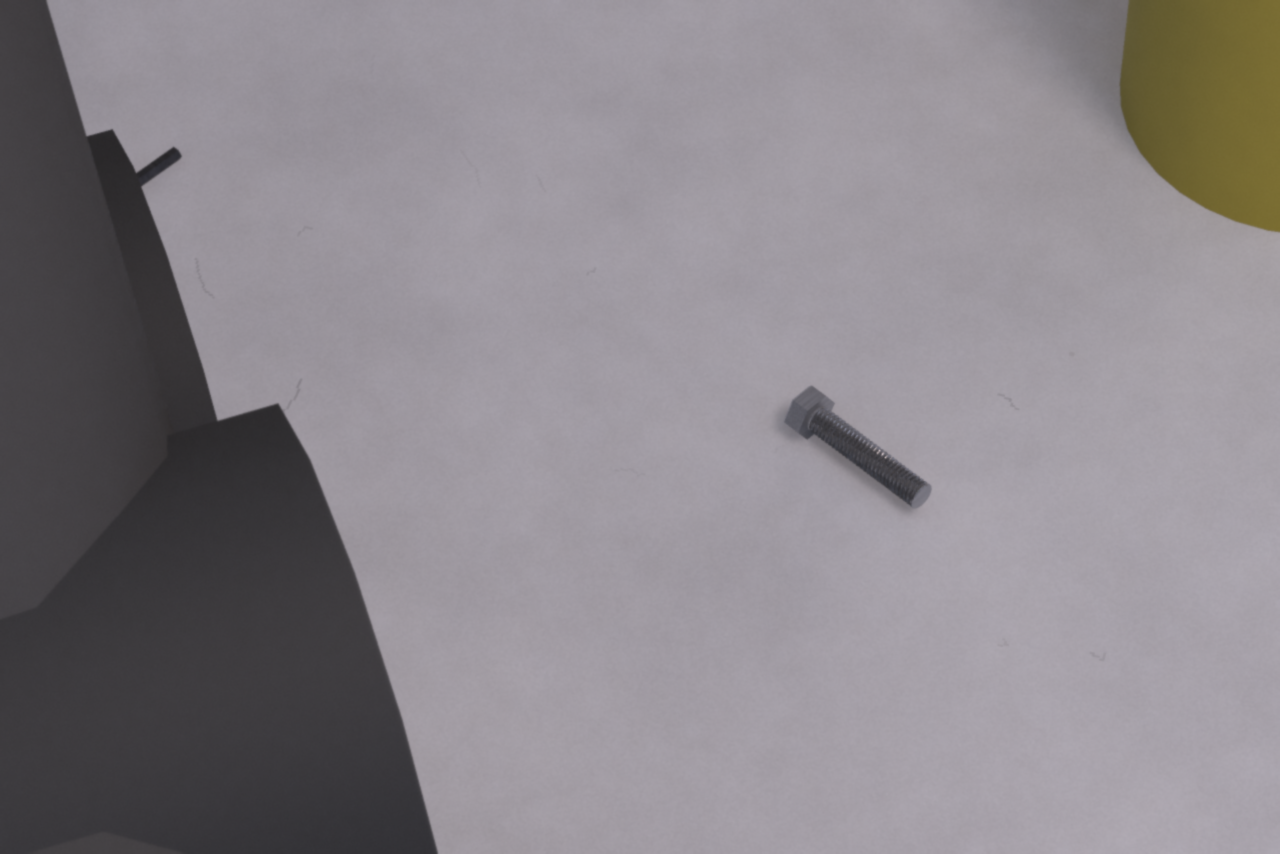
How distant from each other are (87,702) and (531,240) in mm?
380

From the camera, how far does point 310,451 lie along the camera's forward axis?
768 millimetres

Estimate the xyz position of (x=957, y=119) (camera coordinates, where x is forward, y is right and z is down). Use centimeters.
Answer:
(82.1, 6.9, -6.7)

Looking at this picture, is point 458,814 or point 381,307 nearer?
point 458,814

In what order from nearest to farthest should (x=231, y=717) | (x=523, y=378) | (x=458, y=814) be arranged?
(x=231, y=717) < (x=458, y=814) < (x=523, y=378)

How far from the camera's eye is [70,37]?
84.3 centimetres

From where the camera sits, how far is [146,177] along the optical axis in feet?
2.666

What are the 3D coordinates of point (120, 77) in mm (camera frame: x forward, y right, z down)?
(835, -115, -77)

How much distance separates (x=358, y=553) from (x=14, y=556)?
31.5 centimetres

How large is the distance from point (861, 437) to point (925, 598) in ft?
0.122

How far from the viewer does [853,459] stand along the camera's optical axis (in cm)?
75.7

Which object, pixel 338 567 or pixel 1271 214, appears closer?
pixel 338 567

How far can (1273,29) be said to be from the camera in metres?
0.754

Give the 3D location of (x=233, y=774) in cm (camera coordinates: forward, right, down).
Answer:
(43.1, -4.6, 4.0)

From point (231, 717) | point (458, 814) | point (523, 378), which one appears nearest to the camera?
point (231, 717)

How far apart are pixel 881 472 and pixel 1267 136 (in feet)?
0.357

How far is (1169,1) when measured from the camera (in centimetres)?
77.3

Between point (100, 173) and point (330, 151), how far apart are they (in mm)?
267

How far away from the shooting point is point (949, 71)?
32.67 inches

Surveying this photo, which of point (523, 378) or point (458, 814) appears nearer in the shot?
point (458, 814)

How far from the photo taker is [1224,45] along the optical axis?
30.13 inches

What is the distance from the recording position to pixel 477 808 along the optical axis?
71.3 centimetres

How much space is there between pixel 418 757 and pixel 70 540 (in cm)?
28.5
